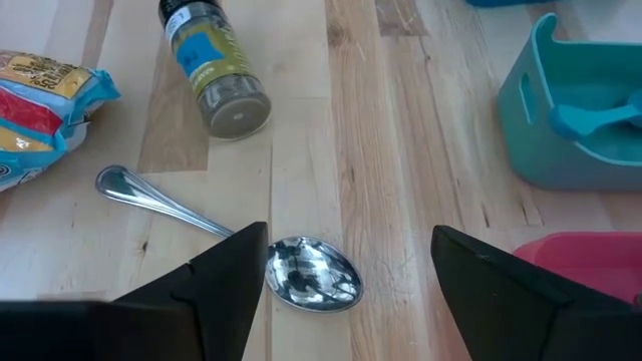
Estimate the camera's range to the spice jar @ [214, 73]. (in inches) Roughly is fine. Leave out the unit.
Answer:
8
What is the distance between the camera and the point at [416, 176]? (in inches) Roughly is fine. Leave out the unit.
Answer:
9
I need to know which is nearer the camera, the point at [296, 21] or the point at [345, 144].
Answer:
point at [345, 144]
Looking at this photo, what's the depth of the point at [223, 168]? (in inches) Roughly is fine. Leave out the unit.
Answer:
9
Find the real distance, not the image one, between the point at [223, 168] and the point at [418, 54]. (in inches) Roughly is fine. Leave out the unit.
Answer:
7
